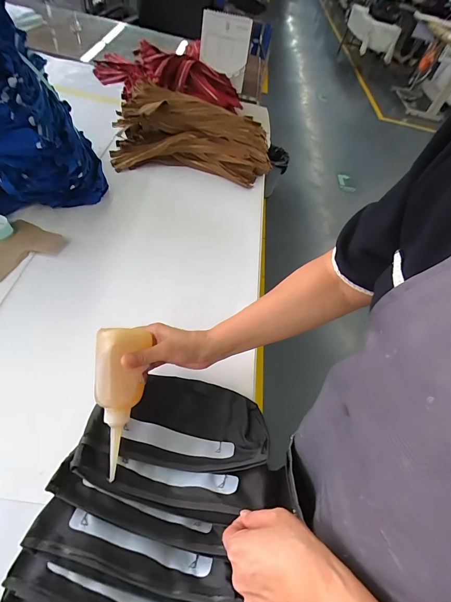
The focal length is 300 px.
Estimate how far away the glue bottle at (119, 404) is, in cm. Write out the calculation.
Edge pixels: (125, 327), (112, 481)
Real size ≈ 19.5 cm
Size in pixels = √((125 − 112)² + (481 − 327)²) = 155 px
Depth = focal length × real size / size in pixels = 300 × 19.5 / 155 = 37.7 cm
